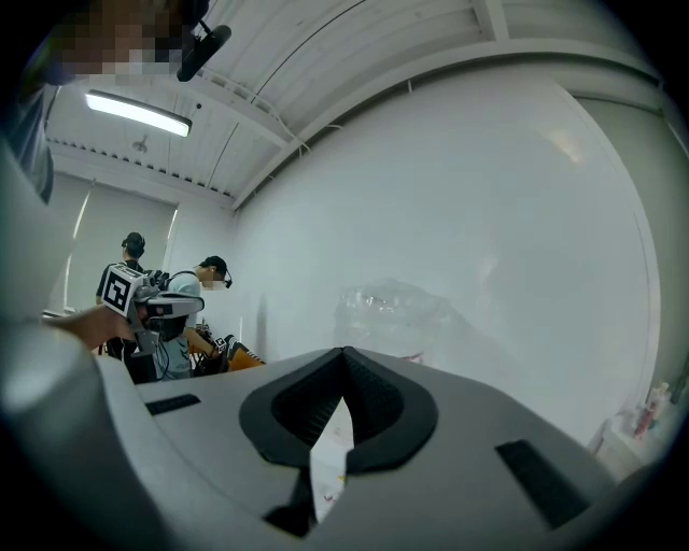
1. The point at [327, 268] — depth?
89.7 centimetres
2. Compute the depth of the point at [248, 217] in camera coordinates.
204.6 centimetres
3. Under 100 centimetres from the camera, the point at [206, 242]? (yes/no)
No
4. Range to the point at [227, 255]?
231.0 centimetres
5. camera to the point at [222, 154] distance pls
141.3 centimetres
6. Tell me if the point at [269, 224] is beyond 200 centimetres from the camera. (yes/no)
No
